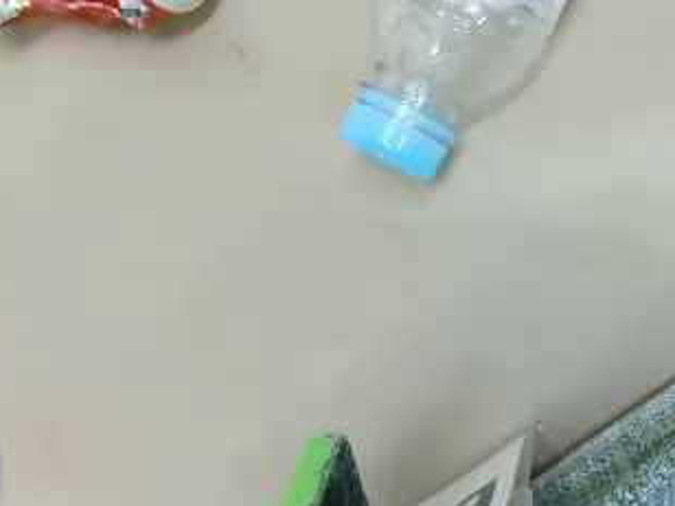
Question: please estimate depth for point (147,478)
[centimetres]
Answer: 25.7

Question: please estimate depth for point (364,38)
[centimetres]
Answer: 26.3

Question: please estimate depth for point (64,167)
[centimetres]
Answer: 27.5

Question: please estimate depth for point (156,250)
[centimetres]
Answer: 26.6

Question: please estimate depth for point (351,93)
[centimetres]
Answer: 26.2

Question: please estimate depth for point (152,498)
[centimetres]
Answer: 25.6

